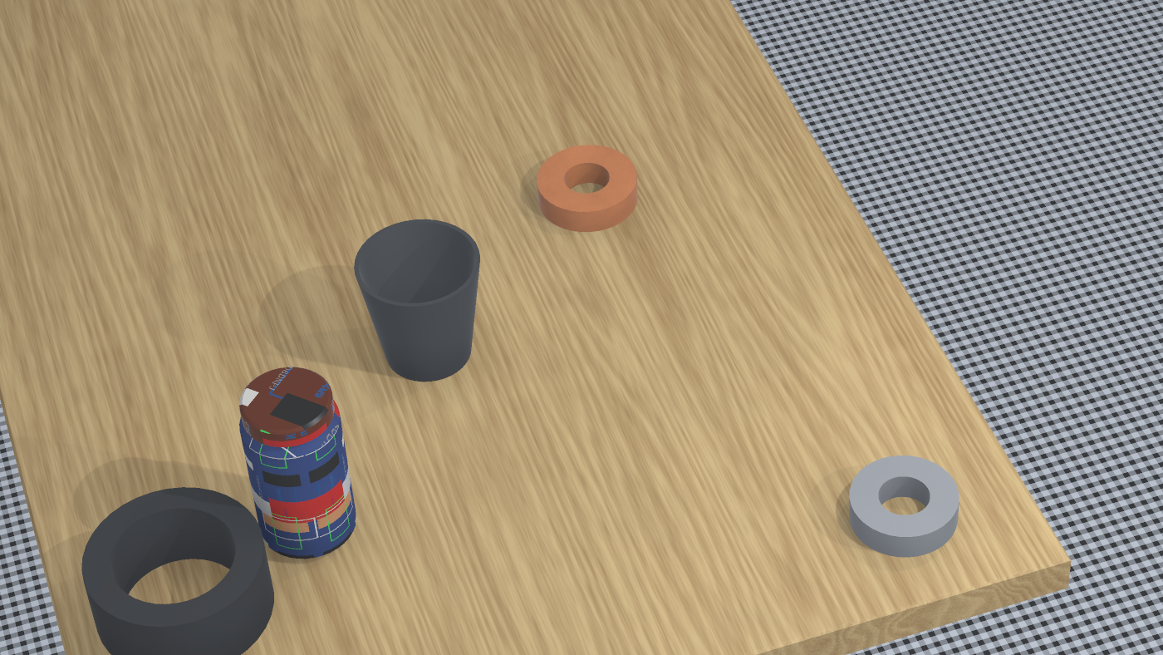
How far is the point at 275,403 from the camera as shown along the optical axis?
1678 mm

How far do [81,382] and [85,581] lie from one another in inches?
8.77

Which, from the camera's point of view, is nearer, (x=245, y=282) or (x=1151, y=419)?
(x=245, y=282)

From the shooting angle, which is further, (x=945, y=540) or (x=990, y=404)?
(x=990, y=404)

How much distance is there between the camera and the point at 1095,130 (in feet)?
10.93

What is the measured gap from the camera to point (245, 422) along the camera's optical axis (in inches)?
65.86

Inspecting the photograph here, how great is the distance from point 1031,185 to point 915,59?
265 millimetres

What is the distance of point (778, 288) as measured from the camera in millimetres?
1895

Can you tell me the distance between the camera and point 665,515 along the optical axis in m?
1.76

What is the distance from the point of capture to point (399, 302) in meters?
1.87

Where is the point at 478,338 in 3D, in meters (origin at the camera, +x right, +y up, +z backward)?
(-0.069, -0.008, -1.876)

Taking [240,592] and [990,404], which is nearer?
[240,592]

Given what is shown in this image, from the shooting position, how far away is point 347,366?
186.3 centimetres

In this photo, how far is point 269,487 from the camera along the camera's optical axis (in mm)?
1696

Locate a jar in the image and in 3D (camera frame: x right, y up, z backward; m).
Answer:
(296, 462), at (-0.171, -0.081, -1.676)

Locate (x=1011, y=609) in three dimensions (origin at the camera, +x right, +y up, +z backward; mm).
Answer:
(434, -284, -2820)

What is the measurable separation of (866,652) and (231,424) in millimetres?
1119

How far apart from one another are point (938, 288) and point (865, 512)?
1.46m

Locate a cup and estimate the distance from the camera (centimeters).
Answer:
[418,278], 186.5 centimeters
